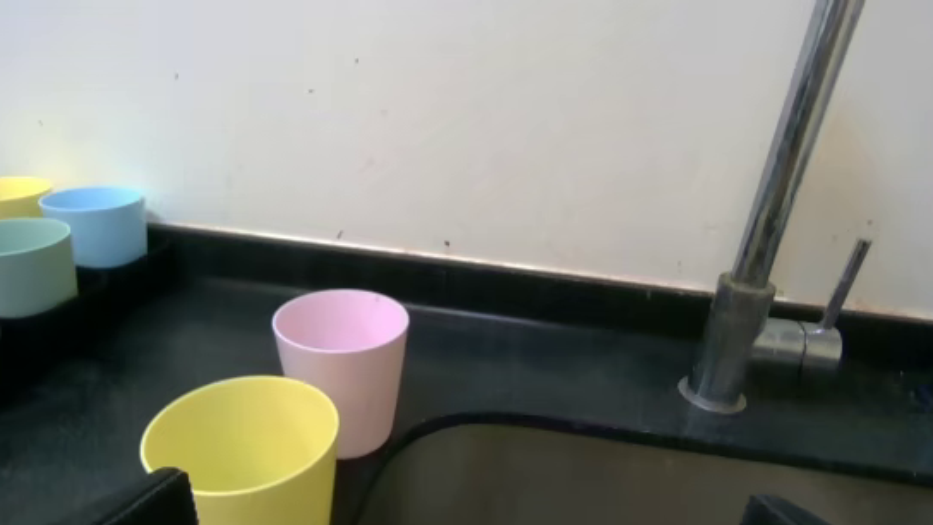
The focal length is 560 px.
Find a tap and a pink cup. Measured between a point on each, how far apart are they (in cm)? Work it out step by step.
Tap: pixel (745, 335), depth ~ 37.1 cm
Pink cup: pixel (340, 326), depth ~ 34.3 cm
Difference across the image ~ 26.2 cm
Depth difference = 37.1 - 34.3 = 2.8 cm
Straight-line distance = sqrt(difference across the image**2 + depth difference**2) = sqrt(26.2**2 + 2.8**2) = 26.3 cm
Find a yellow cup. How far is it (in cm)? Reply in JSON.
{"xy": [249, 431], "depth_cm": 26.2}
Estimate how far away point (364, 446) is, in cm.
32.9
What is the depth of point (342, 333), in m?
0.344
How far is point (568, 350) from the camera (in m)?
0.457
